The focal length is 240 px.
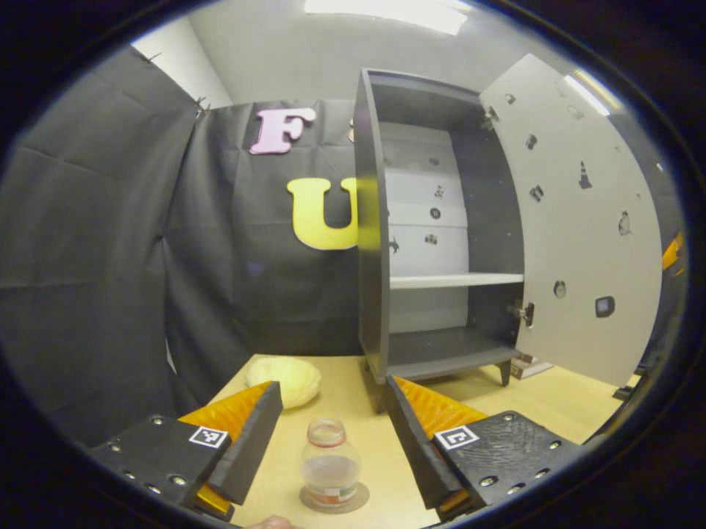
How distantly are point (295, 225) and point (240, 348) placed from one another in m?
0.574

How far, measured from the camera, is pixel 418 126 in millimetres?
746

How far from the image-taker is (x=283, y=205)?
0.833 meters

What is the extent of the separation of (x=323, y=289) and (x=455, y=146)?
0.803 metres

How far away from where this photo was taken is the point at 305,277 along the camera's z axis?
31.88 inches

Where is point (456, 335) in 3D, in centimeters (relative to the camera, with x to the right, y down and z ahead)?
(31.2, 23.6, 62.2)

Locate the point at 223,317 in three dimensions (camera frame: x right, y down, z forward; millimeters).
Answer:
(-484, 228, 762)

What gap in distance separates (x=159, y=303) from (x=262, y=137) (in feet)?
2.983

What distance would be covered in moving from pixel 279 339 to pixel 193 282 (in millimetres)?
414

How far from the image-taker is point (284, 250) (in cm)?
80.7

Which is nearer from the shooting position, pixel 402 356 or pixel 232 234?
pixel 402 356

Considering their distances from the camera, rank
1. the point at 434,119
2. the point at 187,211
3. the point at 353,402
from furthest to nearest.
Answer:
the point at 187,211 > the point at 434,119 > the point at 353,402

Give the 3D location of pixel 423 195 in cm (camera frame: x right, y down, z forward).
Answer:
(24.4, -26.4, 74.2)

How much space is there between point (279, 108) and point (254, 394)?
4.276 ft

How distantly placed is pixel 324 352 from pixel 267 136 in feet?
3.547

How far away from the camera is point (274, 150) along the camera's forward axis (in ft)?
2.838

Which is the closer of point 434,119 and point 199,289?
point 434,119

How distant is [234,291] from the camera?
0.776m

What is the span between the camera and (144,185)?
1.845 feet

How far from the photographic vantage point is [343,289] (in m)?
0.826

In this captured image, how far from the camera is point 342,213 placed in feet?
2.776

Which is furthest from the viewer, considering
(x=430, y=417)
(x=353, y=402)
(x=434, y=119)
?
(x=434, y=119)
